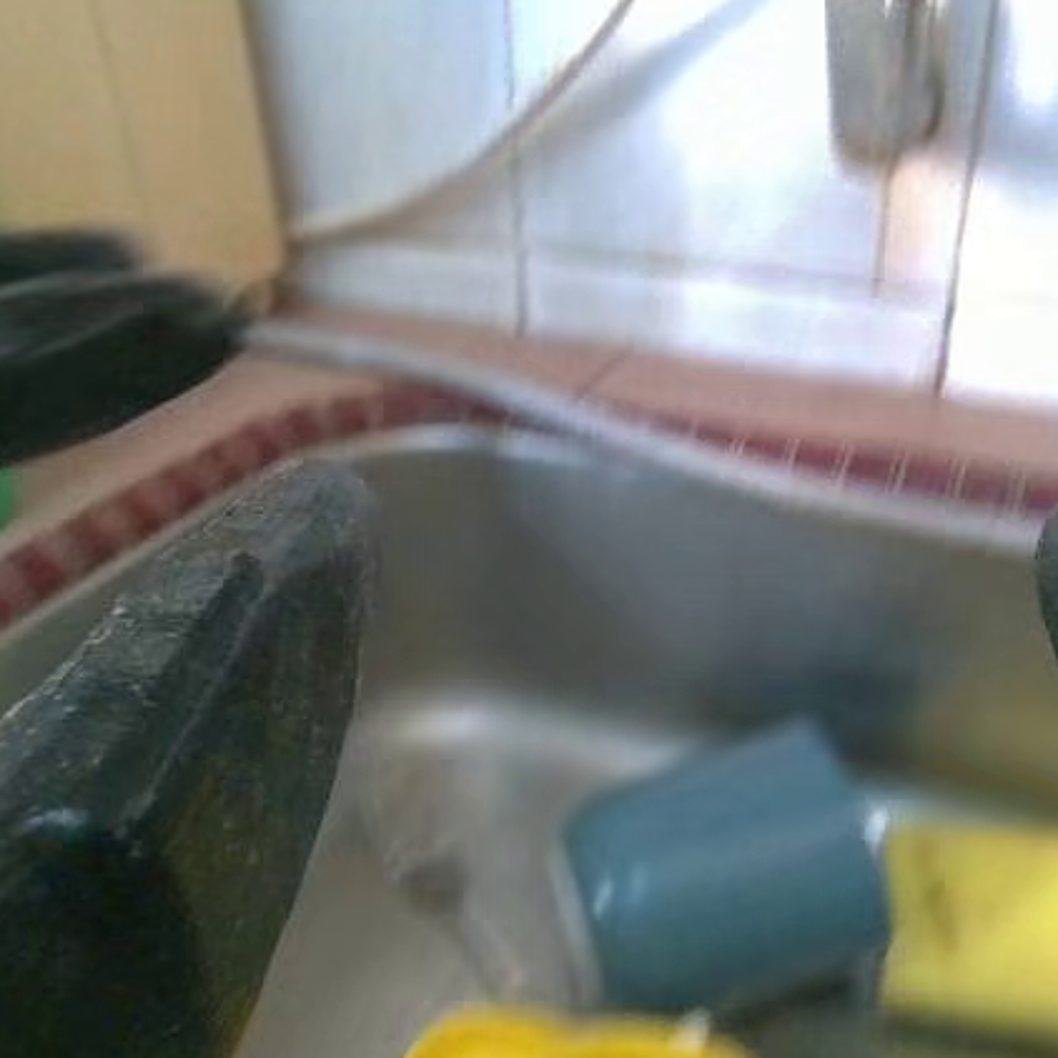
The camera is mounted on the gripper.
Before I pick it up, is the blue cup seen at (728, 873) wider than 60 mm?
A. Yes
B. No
A.
